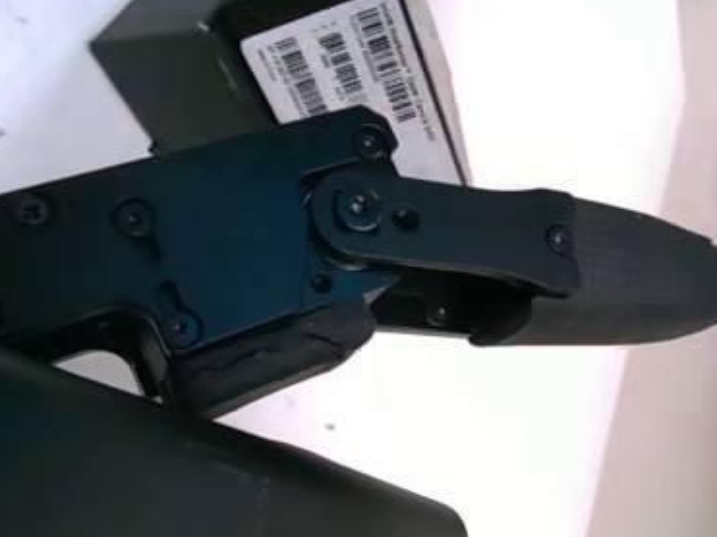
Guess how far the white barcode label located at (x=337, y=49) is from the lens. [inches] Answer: 6.9 in
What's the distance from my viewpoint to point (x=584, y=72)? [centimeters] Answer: 54.0 cm
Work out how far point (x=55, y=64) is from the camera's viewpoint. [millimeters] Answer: 183 mm
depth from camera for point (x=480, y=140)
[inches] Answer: 15.6 in
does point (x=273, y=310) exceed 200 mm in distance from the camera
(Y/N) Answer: N
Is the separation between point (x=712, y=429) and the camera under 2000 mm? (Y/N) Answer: Y
